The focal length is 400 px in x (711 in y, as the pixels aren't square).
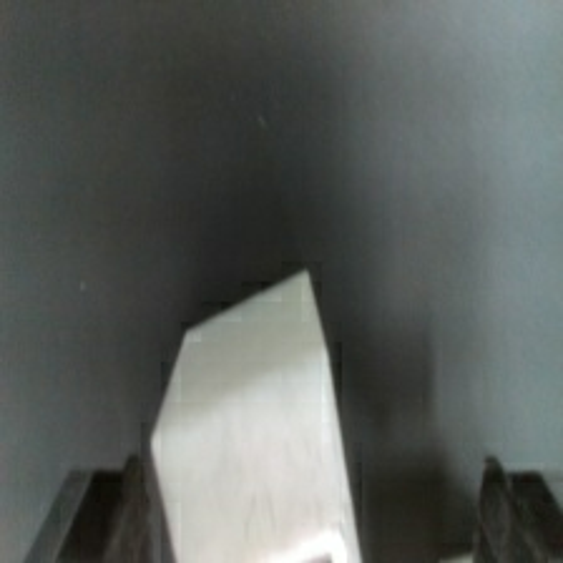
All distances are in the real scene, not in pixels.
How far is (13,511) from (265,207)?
0.250 feet

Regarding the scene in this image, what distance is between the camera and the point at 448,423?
4.00 inches

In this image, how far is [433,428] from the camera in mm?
102

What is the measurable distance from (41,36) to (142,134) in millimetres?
23

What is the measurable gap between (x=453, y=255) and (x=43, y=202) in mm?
95

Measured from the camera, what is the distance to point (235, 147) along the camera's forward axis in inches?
3.53

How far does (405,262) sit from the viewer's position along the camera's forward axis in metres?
0.10

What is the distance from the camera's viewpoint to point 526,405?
0.335 feet

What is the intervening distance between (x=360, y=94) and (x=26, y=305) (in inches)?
3.21

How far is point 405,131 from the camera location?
0.300ft

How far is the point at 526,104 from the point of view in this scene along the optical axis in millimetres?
92

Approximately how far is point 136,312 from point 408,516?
0.245 ft

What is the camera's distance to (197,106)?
3.47 inches

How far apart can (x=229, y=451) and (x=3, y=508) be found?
2.79 inches

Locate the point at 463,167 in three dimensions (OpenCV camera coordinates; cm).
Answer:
(4.2, -1.4, 9.3)

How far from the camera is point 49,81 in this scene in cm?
8.6

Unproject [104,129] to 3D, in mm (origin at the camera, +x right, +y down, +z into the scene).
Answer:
(-40, -18, 88)

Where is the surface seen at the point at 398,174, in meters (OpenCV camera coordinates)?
(0.026, -0.013, 0.093)
